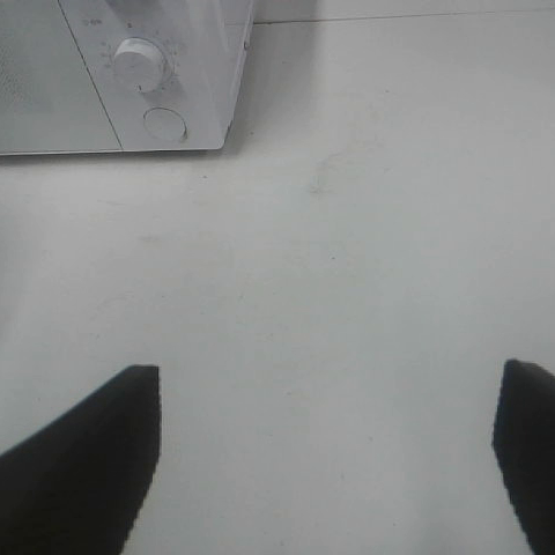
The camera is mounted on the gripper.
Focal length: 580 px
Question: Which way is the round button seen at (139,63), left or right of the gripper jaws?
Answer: Left.

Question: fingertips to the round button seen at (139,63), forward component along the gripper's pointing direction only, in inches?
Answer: Roughly 14 inches.

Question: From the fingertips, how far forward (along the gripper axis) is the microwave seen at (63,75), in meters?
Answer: Roughly 0.39 meters.

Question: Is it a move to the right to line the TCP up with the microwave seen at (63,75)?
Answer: No.

